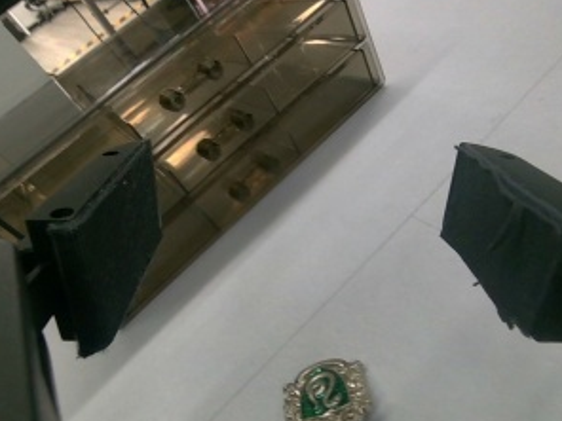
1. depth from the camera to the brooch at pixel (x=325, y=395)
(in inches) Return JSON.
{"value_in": 6.1}
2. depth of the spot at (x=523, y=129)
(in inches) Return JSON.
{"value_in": 8.1}
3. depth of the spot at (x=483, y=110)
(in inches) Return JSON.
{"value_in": 8.9}
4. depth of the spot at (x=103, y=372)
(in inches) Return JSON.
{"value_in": 8.7}
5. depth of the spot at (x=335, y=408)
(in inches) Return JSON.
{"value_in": 5.9}
